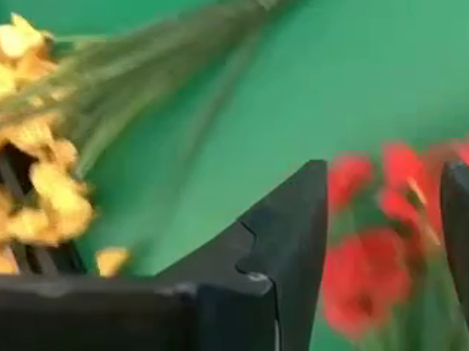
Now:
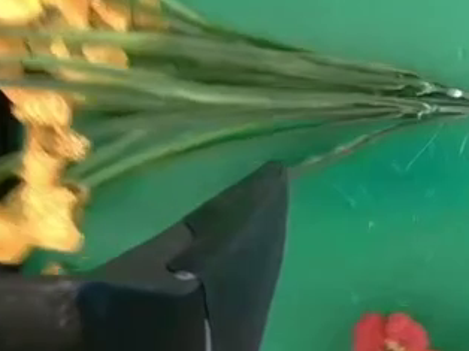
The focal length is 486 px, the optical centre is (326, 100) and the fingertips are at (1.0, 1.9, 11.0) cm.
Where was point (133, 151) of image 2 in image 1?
[105, 136]
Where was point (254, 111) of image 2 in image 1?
[162, 63]
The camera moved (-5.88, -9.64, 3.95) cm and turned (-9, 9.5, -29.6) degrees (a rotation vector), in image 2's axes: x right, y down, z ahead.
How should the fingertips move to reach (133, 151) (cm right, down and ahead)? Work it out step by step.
In image 1: (105, 136)
Lens distortion: small
With the camera's turn undone = (105, 136) rotated by (9, -9.5, 29.6) degrees = (30, -87)
Parallax in y = -87 - 151 = -238 px
Pixels from centre = -87 - 100 = -187 px
Depth = (focal length × move down - pixels from centre × move ahead) / parallax = (486 × (-9.64) - (-187) × 3.95) / (-238) = (-4685.04 - (-738.65)) / (-238) = -3946.39 / (-238) = 16.6 cm
Right of the camera = (x - centre x) × depth / focal length = (133 - 326) × 16.6 / 486 = -6.6 cm
Down from the camera = (y - centre y) × depth / focal length = (151 - 100) × 16.6 / 486 = 1.7 cm
From the fingertips = (right, down, depth) - fingertips = (-6.6, 1.7, 16.6) - (1.0, 1.9, 11.0) = (-7.6, -0.2, 5.6) cm
If I closed now, would that point be between the fingertips? no
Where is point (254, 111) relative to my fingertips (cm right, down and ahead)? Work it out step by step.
In image 1: (162, 63)
Lens distortion: small
With the camera's turn undone = (162, 63) rotated by (9, -9.5, 29.6) degrees = (127, -125)
Parallax in y = -125 - 111 = -236 px
Pixels from centre = -125 - 100 = -225 px
Depth = (focal length × move down - pixels from centre × move ahead) / parallax = (486 × (-9.64) - (-225) × 3.95) / (-236) = (-4685.04 - (-888.75)) / (-236) = -3796.29 / (-236) = 16.1 cm
Right of the camera = (x - centre x) × depth / focal length = (254 - 326) × 16.1 / 486 = -2.4 cm
Down from the camera = (y - centre y) × depth / focal length = (111 - 100) × 16.1 / 486 = 0.4 cm
From the fingertips = (right, down, depth) - fingertips = (-2.4, 0.4, 16.1) - (1.0, 1.9, 11.0) = (-3.4, -1.5, 5.1) cm
If I closed now, would that point be between the fingertips? no
